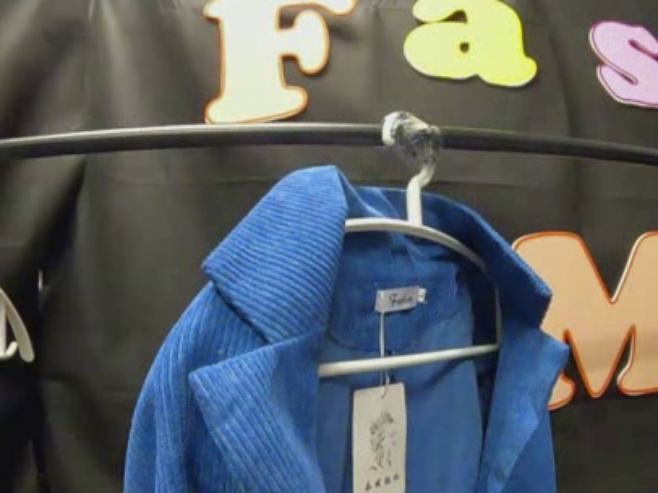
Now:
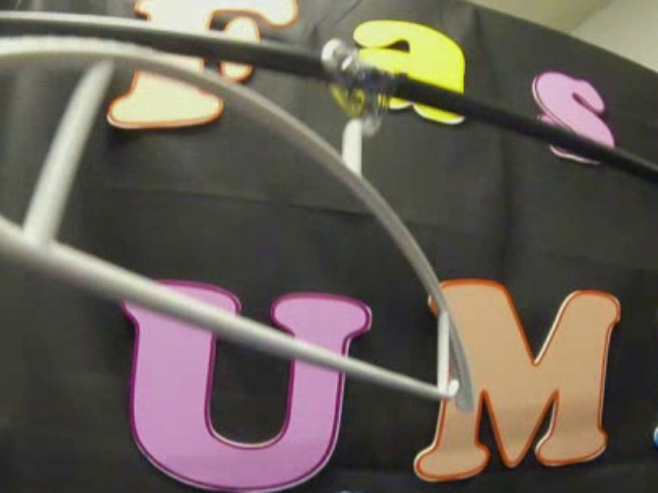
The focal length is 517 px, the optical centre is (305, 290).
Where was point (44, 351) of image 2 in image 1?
hidden
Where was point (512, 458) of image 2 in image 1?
[596, 389]
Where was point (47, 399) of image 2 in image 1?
hidden
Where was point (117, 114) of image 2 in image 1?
[213, 114]
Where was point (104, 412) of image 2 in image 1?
hidden
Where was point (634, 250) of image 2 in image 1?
out of view
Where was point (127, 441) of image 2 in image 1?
hidden
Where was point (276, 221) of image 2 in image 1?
hidden
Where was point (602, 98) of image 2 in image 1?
out of view
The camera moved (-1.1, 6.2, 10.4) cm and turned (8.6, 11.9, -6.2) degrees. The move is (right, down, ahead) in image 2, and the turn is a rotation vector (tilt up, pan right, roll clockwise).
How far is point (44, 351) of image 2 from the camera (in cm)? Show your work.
Same point in image 1: hidden, so can't triangulate
Estimated depth ≈ 56.4 cm
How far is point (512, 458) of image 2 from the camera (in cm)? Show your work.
Same point in image 1: (596, 389)
Lens distortion: too large to triangulate
Estimated depth ≈ 62.3 cm
